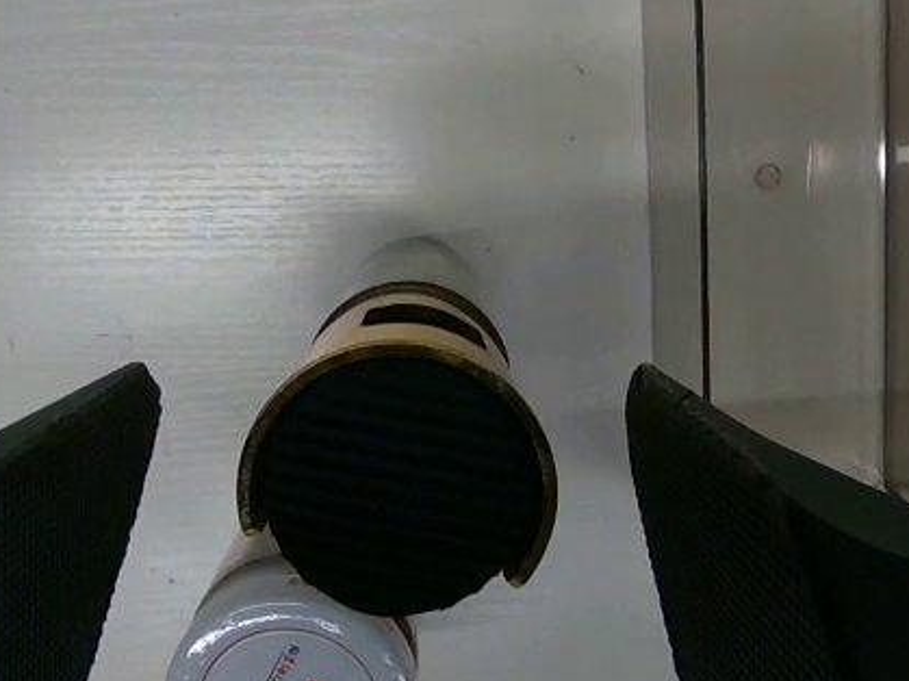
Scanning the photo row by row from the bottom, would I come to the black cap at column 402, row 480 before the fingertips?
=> yes
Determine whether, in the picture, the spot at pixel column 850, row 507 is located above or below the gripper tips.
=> below
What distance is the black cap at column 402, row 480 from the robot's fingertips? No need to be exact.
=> 36 mm
